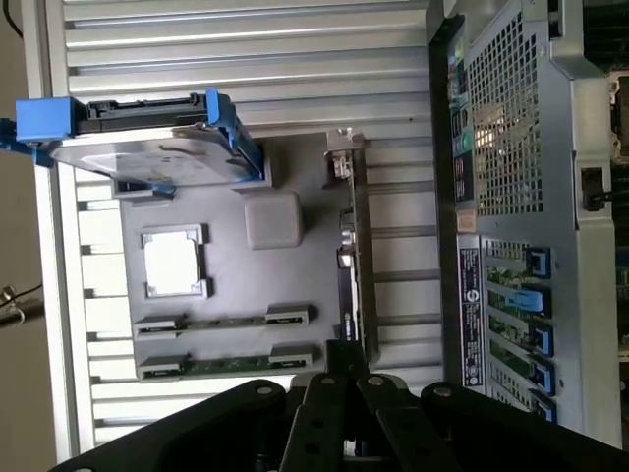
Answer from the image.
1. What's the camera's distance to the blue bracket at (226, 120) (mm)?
182 mm
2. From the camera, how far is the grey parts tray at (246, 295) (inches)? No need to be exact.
13 in
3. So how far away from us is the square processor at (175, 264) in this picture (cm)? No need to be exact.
32 cm
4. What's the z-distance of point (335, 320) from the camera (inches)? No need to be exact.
13 in
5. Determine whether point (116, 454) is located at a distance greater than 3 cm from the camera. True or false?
True
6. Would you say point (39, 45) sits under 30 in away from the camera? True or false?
True
